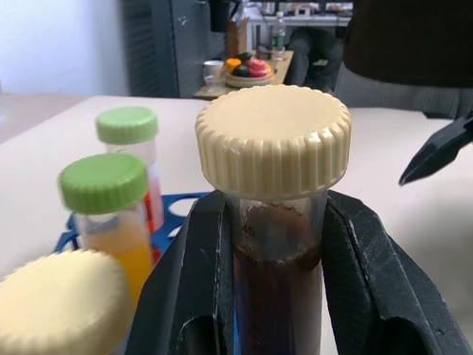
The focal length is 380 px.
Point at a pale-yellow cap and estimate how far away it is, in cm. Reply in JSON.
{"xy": [274, 139], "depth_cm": 6.8}
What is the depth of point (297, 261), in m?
0.08
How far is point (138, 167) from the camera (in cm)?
15.8
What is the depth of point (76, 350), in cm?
8.5
